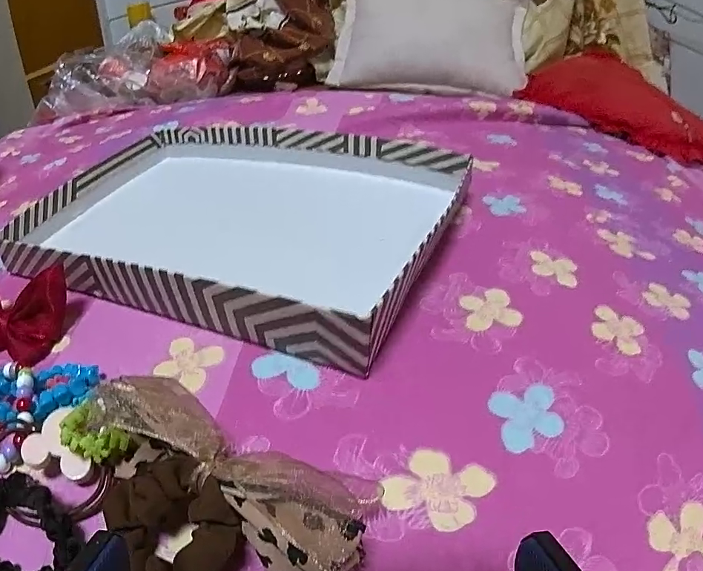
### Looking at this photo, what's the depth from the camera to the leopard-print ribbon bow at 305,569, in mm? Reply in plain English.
The range from the camera to the leopard-print ribbon bow at 305,569 is 115 mm.

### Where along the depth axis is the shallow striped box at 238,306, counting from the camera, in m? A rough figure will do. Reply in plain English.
From the lens, the shallow striped box at 238,306 is about 0.22 m away.

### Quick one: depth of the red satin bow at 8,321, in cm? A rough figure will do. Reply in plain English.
In camera coordinates, the red satin bow at 8,321 has a depth of 23 cm.

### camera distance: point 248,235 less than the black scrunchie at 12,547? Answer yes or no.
no

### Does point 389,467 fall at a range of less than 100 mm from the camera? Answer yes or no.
no

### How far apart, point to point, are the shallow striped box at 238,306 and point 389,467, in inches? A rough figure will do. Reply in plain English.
Measured point to point, the shallow striped box at 238,306 and point 389,467 are 4 in apart.

